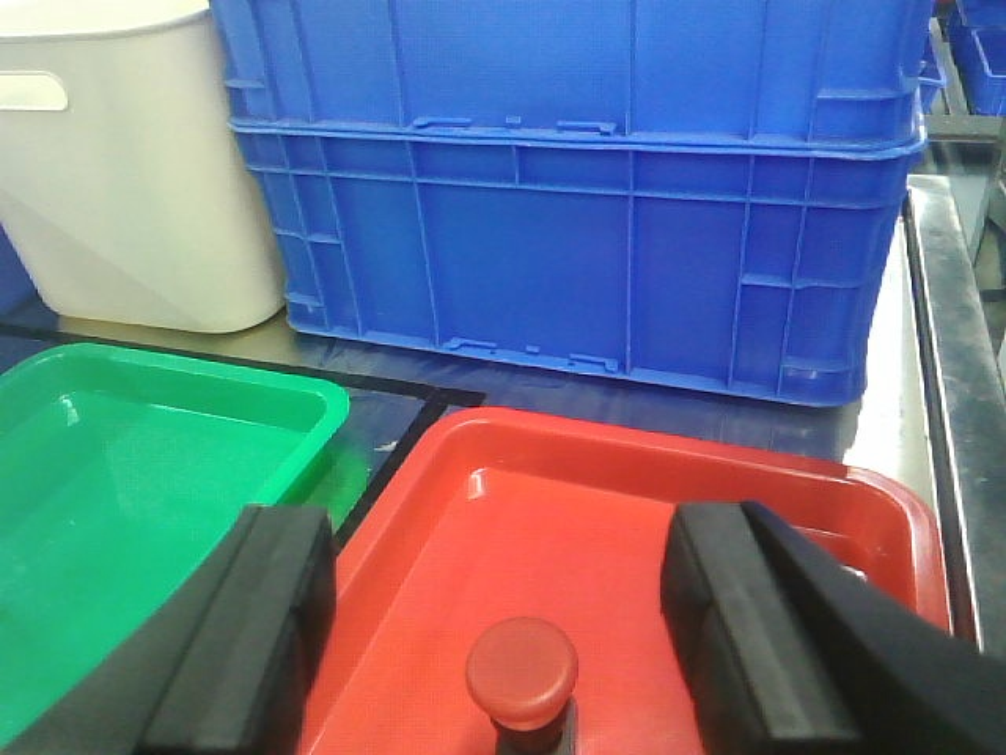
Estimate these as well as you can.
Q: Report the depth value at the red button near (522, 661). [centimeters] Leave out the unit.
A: 26.4
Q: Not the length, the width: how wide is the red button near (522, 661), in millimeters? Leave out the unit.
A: 36
